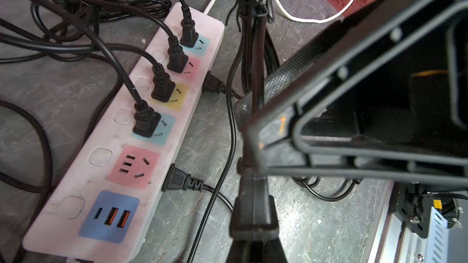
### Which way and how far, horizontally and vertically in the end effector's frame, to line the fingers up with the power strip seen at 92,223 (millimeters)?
left 138, then down 53

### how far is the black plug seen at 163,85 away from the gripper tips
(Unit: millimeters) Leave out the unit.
164

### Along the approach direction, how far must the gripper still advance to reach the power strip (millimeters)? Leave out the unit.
36

